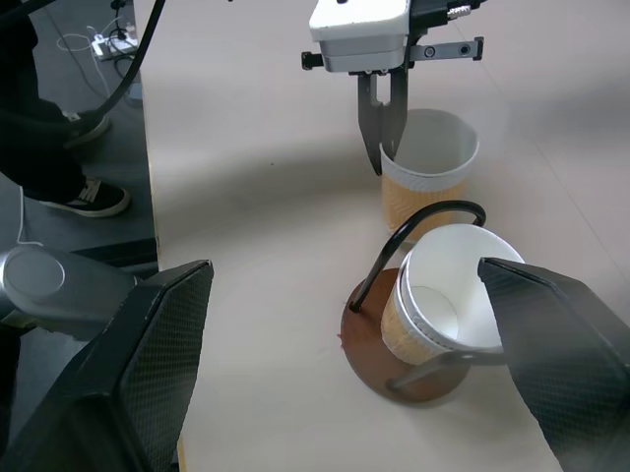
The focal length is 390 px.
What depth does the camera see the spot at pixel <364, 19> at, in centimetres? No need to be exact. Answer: 18cm.
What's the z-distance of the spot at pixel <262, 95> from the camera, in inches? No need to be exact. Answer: 16in.
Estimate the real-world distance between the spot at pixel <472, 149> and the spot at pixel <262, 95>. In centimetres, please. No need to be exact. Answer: 23cm.
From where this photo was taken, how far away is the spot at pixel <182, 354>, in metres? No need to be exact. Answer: 0.08m.
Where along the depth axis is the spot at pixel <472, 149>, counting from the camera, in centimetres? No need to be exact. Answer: 28cm.
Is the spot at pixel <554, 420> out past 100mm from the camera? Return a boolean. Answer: False
